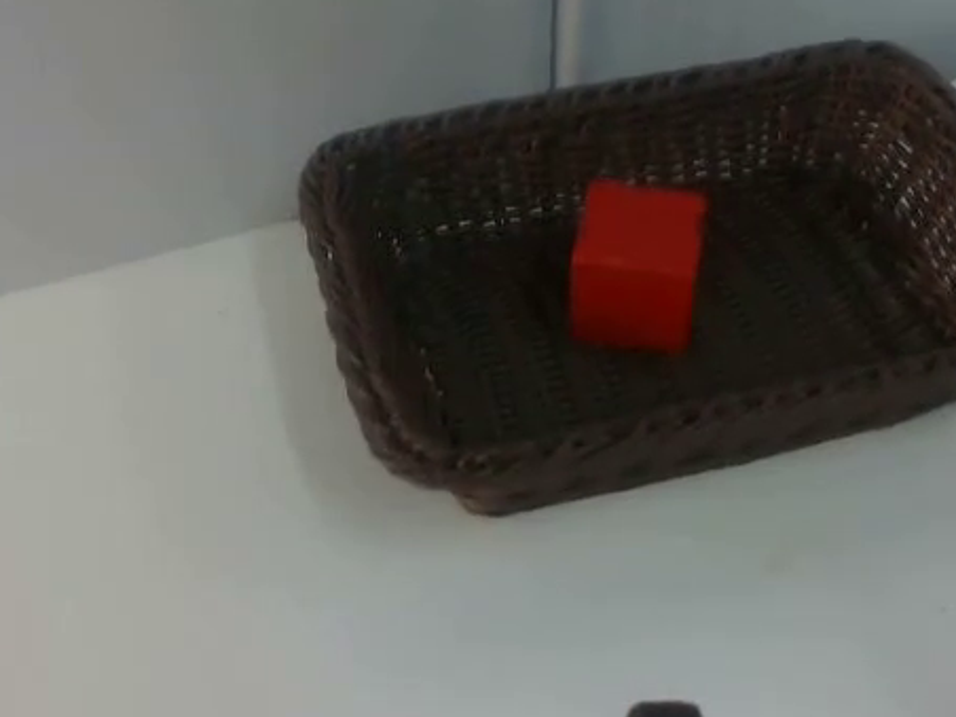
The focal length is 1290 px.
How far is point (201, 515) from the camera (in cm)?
52.8
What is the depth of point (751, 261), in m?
0.59
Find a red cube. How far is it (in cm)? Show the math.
Pixel: (637, 252)
Opposite edges: (625, 345), (644, 188)
Size in the image = sqrt((644 - 625)^2 + (345 - 188)^2) = 158 px
Real size: about 6.6 cm
Distance from the camera = focal length * real size / size in the image = 1290 * 6.6 / 158 = 53.9 cm
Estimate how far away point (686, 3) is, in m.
0.62
